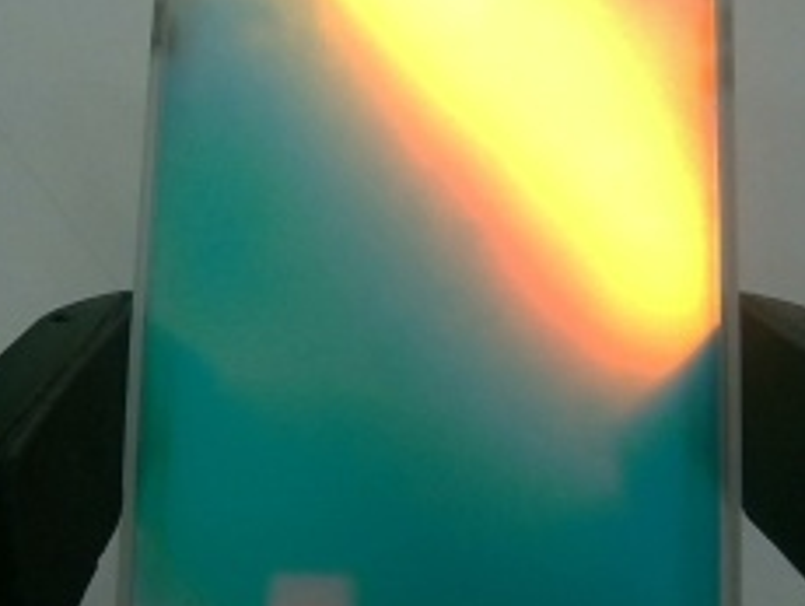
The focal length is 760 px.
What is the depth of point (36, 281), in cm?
20.8
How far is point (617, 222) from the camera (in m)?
0.084
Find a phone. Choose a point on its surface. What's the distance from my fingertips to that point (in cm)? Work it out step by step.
Where the fingertips would meet: pixel (415, 345), depth ≈ 11.2 cm
Phone: pixel (432, 502), depth ≈ 8.1 cm
Forward = object depth - fingertip depth = 8.1 - 11.2 = -3.1 cm
Right of the fingertips ≈ -0.1 cm
Down from the fingertips ≈ 1.5 cm
Total distance = √(forward² + right² + down²) = √((-3.1)² + (-0.1)² + 1.5²) = 3.4 cm
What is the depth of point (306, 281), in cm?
8.3
